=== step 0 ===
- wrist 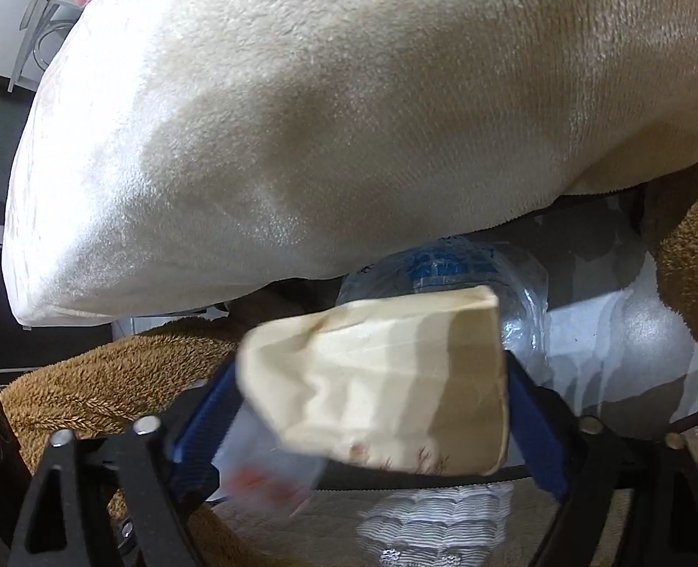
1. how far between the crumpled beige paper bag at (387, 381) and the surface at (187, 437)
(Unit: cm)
5.8 centimeters.
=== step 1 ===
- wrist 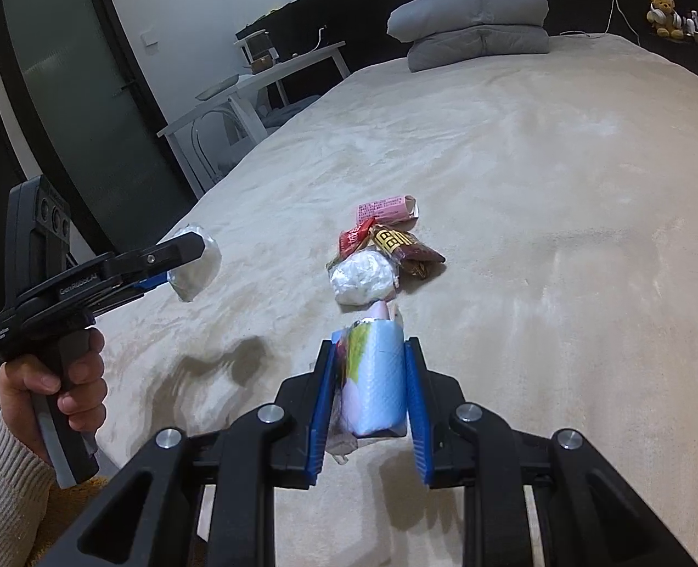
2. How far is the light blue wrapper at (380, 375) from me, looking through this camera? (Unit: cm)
10.1 centimeters.
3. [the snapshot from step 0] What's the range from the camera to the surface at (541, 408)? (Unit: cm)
7.4 centimeters.
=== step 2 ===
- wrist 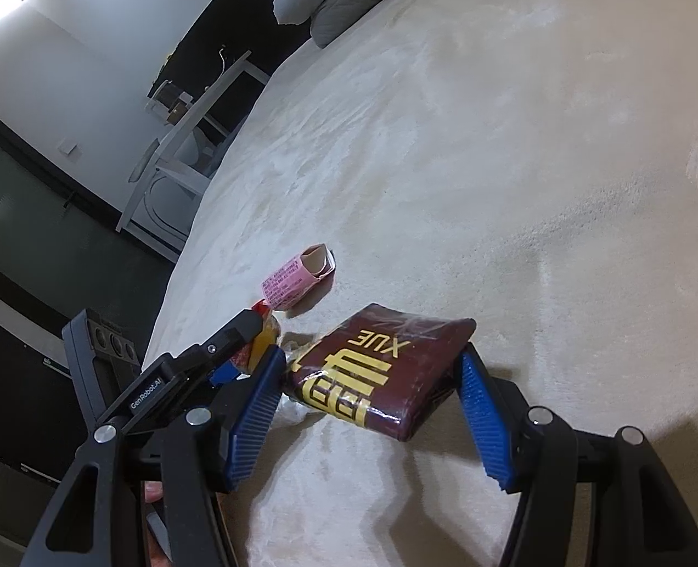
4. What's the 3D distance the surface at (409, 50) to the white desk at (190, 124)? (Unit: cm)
101.2 centimeters.
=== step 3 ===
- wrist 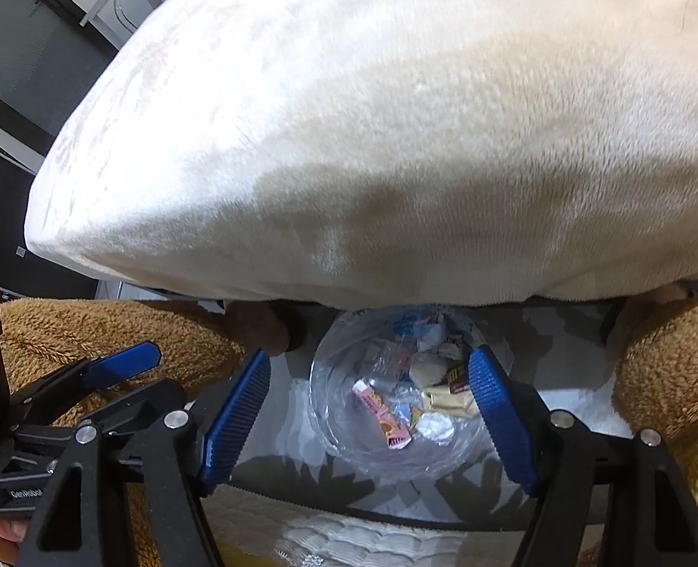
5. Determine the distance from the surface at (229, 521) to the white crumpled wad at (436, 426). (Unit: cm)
32.3 centimeters.
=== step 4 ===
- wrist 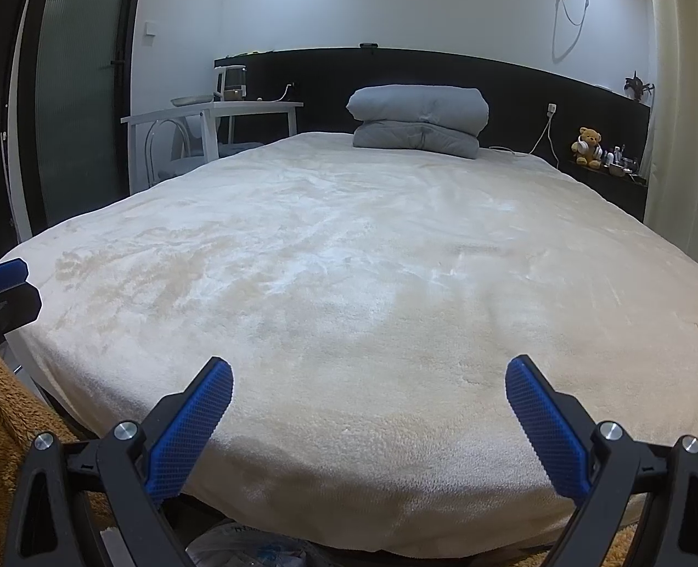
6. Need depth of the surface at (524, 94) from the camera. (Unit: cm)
158.2 centimeters.
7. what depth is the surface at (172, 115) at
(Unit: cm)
115.2 centimeters.
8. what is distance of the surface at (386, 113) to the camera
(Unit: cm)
145.0 centimeters.
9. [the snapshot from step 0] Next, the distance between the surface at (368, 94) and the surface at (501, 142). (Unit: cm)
4.9 centimeters.
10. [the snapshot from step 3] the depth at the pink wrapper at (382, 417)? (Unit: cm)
49.5 centimeters.
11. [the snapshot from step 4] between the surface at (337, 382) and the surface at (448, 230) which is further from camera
The surface at (448, 230).
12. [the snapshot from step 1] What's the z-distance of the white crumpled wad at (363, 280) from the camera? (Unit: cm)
28.9 centimeters.
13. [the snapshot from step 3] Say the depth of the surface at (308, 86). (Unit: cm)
13.2 centimeters.
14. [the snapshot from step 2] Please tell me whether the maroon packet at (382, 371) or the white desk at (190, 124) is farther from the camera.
The white desk.
